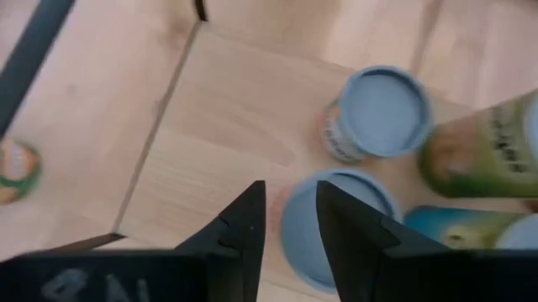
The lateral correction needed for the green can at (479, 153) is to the right.
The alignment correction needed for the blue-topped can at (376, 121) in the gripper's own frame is 66 mm right and 7 mm up.
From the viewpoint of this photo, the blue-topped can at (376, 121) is 195 mm away.
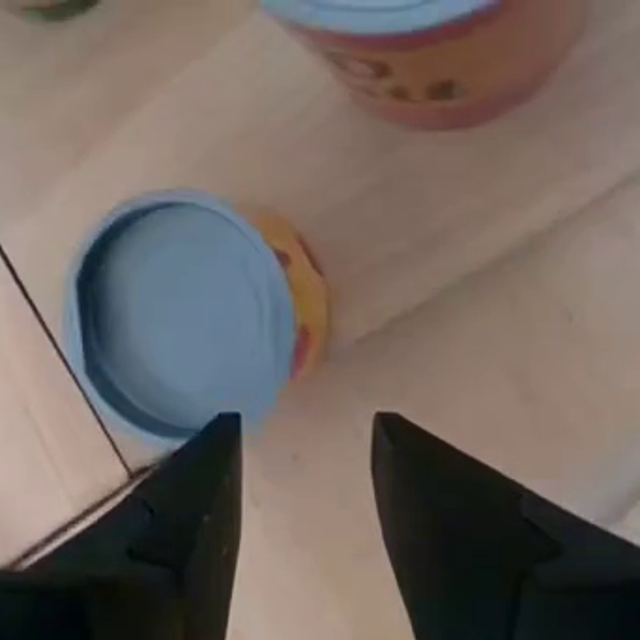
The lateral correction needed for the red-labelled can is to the right.
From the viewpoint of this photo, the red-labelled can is 93 mm away.
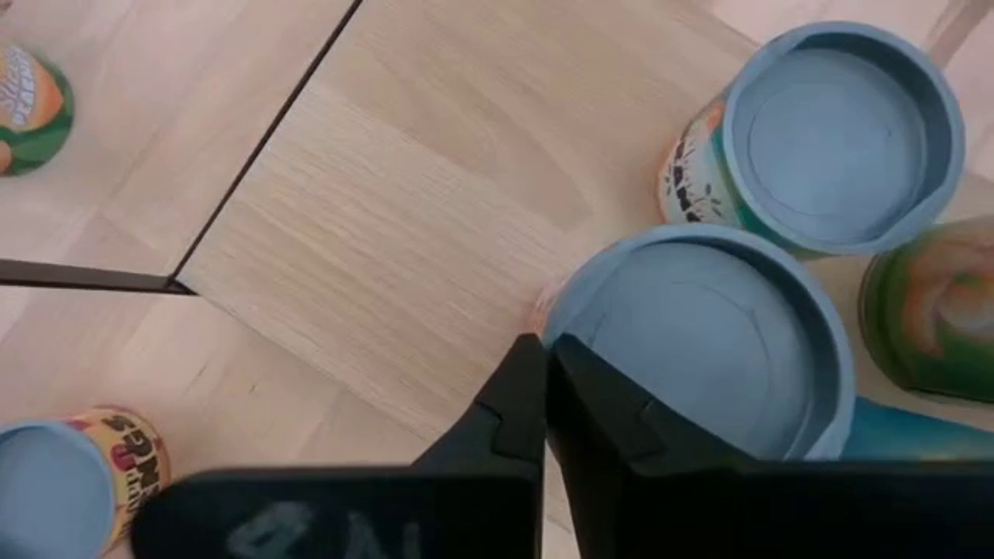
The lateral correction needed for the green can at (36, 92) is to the left.
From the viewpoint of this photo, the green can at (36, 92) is 217 mm away.
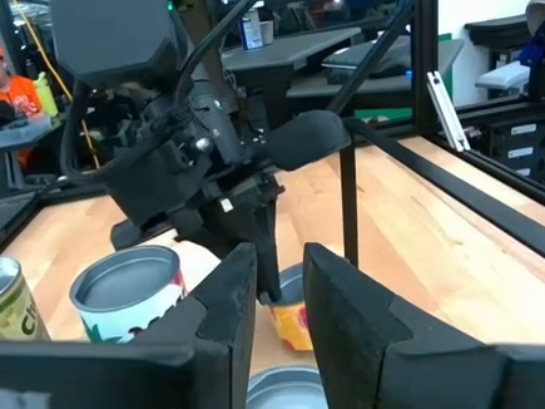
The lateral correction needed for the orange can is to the right.
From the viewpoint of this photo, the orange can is 298 mm away.
